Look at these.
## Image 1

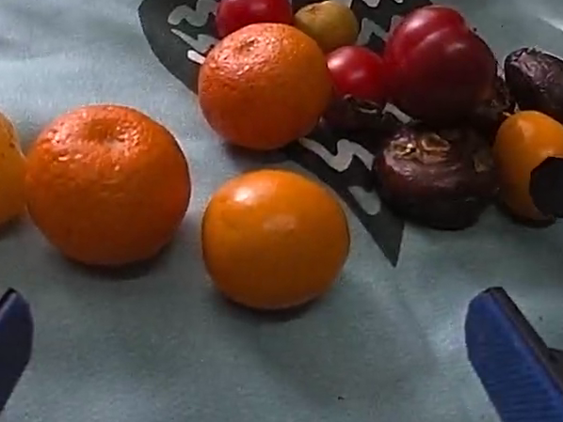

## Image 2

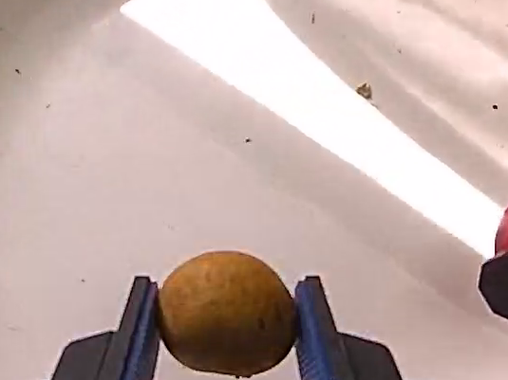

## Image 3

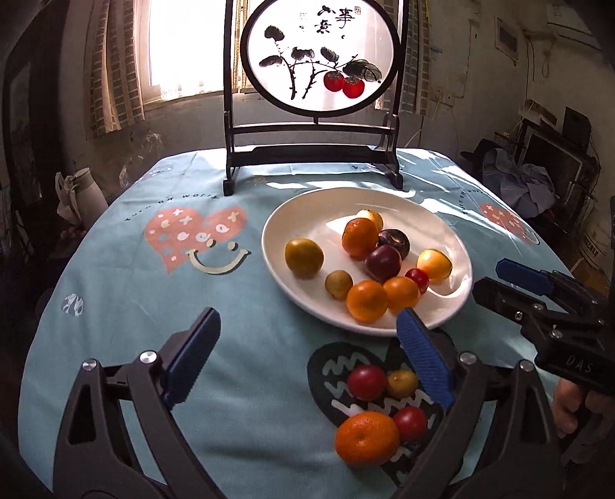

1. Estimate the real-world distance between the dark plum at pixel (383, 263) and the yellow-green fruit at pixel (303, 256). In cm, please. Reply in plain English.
The distance of the dark plum at pixel (383, 263) from the yellow-green fruit at pixel (303, 256) is about 8.3cm.
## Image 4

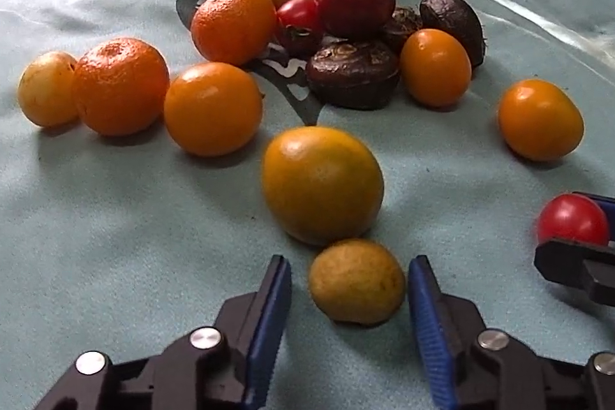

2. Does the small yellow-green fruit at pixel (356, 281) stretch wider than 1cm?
Yep.
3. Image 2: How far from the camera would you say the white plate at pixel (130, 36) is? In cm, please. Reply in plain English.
Measured from the camera, the white plate at pixel (130, 36) is 21.3cm away.
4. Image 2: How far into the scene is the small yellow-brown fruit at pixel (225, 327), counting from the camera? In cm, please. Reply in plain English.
From the lens, the small yellow-brown fruit at pixel (225, 327) is about 10.6cm away.
